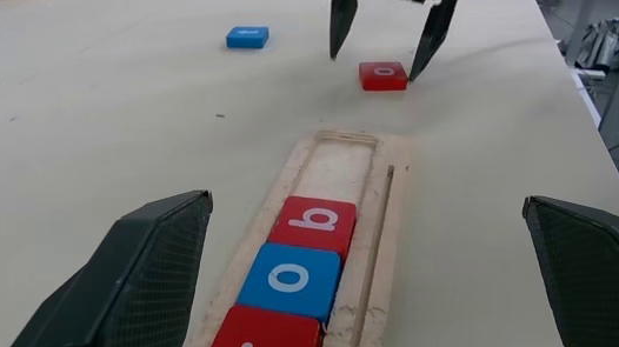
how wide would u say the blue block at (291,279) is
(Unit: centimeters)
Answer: 3.0
